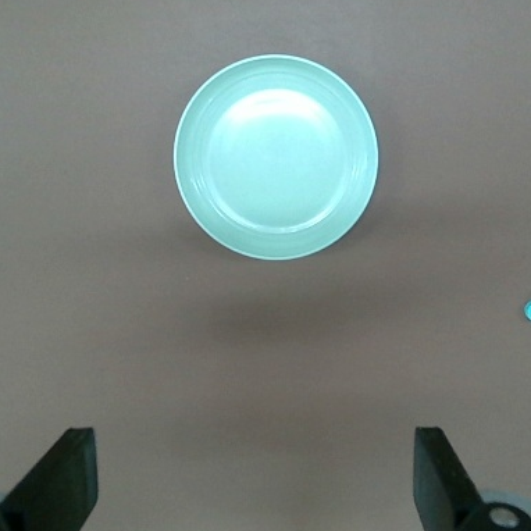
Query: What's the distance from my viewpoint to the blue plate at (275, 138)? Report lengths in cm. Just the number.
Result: 53.4
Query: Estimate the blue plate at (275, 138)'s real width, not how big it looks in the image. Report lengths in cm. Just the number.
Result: 19.7
